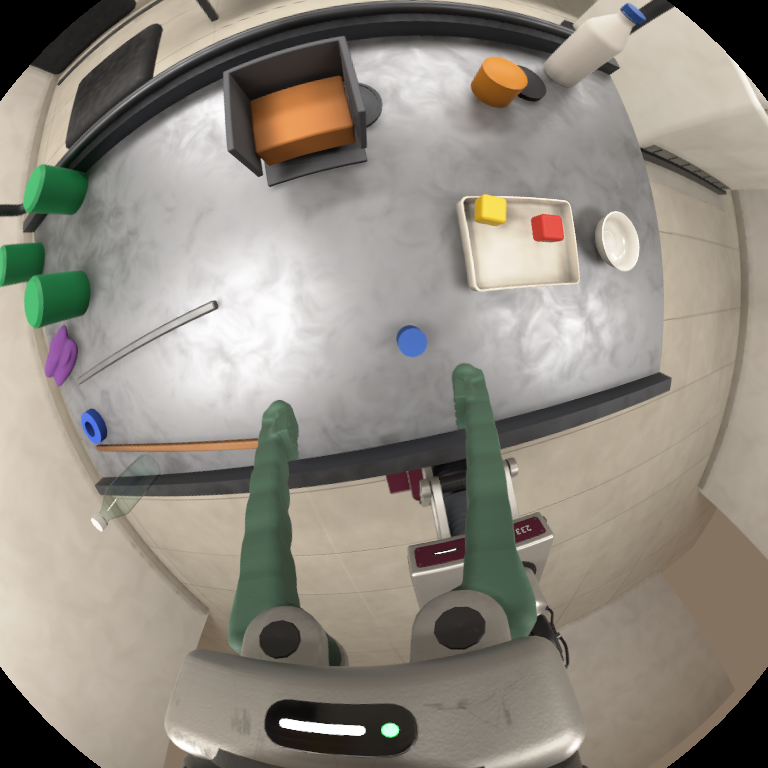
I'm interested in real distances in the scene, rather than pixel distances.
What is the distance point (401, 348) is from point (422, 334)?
0.033 m

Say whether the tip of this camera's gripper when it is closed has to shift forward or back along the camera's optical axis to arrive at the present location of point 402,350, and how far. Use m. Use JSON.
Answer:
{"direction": "forward", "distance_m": 0.195}

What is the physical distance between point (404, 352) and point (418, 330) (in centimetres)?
3.4

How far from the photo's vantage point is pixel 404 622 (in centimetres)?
219.7

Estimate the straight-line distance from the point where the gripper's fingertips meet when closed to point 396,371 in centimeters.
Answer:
24.2

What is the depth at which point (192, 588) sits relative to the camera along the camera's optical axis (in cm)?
201.7

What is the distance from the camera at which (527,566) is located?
0.466 meters

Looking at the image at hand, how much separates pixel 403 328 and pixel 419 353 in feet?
0.133

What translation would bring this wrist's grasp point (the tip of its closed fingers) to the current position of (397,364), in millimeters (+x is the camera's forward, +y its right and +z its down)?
(236, 26, -37)

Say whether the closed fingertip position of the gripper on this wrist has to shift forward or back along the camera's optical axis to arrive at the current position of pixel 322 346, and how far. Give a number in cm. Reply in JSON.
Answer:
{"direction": "forward", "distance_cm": 22.2}

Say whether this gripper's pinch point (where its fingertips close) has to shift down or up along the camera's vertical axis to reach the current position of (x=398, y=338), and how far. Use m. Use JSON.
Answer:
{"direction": "up", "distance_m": 0.068}

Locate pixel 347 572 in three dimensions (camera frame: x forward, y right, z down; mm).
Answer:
(1817, -273, 1407)

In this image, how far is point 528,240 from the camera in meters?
0.348

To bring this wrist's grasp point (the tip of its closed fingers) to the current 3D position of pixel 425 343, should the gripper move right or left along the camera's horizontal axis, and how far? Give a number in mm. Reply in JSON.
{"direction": "right", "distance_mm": 60}

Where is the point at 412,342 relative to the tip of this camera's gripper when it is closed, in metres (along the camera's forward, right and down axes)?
(0.192, 0.043, -0.063)

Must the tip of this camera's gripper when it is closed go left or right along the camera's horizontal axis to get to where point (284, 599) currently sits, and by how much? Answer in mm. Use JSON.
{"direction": "left", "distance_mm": 17}

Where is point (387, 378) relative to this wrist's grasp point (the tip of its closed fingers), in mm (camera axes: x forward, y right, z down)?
(242, 12, -18)

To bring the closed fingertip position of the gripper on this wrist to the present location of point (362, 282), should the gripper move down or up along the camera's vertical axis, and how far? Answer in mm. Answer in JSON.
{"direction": "up", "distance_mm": 145}

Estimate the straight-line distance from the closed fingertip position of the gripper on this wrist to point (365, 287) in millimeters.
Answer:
242

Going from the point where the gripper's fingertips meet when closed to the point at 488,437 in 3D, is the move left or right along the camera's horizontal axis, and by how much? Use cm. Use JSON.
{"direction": "right", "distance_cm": 4.4}
